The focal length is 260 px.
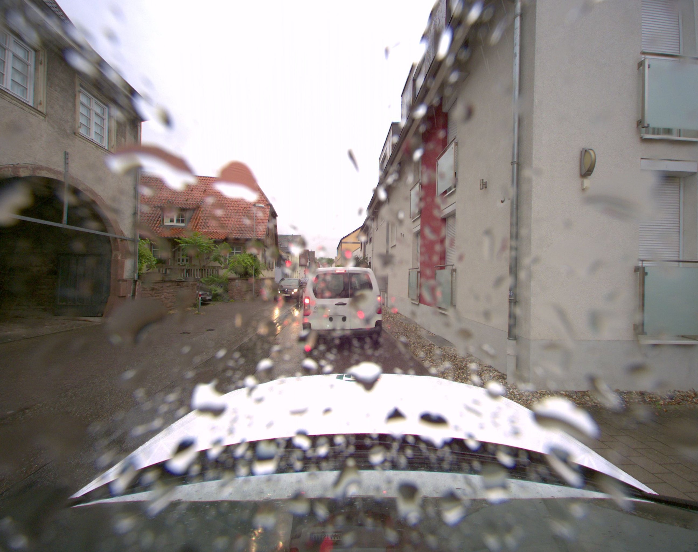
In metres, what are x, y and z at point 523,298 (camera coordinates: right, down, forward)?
(2.45, 0.34, 3.76)

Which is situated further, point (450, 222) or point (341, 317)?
point (450, 222)

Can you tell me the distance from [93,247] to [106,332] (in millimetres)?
3328

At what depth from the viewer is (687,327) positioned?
3859 mm

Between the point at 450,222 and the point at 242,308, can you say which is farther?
the point at 242,308

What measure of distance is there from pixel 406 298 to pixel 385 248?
545 centimetres

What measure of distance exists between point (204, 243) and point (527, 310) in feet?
43.6

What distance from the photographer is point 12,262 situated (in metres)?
8.07

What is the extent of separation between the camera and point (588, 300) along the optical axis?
12.3 ft

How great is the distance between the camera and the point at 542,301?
3688mm

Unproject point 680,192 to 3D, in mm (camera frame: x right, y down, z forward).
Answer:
(4977, -1223, 3974)

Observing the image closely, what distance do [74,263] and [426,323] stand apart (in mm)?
11007

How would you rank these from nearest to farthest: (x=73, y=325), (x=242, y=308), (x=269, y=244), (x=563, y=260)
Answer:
(x=563, y=260)
(x=73, y=325)
(x=242, y=308)
(x=269, y=244)

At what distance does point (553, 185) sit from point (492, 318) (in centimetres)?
219

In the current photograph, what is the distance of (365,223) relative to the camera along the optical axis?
22959 millimetres

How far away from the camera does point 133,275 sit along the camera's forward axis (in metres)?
8.93

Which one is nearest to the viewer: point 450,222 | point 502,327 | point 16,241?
point 502,327

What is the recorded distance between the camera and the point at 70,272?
8.10 meters

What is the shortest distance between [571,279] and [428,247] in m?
4.20

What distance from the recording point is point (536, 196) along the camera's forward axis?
146 inches

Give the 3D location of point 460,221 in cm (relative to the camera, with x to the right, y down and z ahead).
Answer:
(235, -115, 575)

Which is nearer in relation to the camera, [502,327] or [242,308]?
[502,327]

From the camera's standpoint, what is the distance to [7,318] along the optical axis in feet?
24.7
